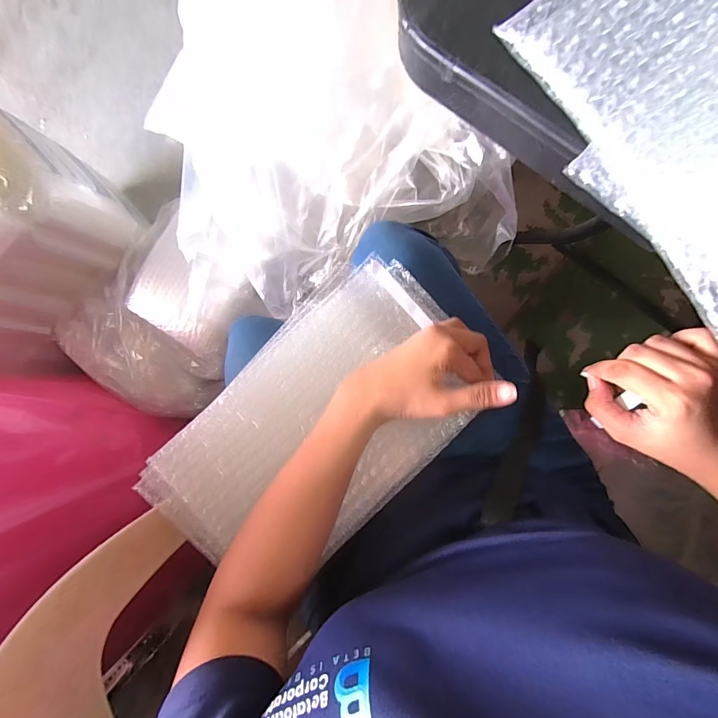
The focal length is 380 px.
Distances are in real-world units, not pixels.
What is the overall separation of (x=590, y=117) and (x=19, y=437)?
73.0 centimetres

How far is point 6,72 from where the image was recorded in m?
1.114

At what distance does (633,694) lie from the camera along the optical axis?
147 millimetres

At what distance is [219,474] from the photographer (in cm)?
36.9

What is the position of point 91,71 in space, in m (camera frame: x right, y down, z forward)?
(-0.735, -0.790, 1.047)

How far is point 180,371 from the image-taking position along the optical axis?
80.7 centimetres

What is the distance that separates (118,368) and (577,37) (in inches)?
35.82

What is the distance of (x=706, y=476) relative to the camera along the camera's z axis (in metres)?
0.284

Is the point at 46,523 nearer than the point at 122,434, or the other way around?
the point at 46,523

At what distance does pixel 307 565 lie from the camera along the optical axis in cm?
31.1

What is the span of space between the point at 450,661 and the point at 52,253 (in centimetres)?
89.2

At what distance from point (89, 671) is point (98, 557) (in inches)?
3.06

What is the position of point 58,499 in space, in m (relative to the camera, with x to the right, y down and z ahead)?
(-0.415, 0.194, 0.526)

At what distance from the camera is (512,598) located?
191 millimetres

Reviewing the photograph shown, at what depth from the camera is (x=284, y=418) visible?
1.211 feet

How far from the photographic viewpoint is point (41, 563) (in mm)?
481

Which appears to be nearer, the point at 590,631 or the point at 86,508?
the point at 590,631

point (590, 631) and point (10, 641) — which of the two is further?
point (10, 641)

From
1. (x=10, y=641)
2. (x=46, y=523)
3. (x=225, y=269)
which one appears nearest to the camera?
(x=10, y=641)

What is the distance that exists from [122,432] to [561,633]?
0.725 m

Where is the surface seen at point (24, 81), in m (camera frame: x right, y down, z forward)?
(-0.964, -0.798, 1.098)

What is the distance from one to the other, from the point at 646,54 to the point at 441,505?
0.330 m

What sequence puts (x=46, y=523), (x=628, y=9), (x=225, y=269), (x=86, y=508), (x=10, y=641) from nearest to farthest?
(x=628, y=9), (x=10, y=641), (x=46, y=523), (x=86, y=508), (x=225, y=269)
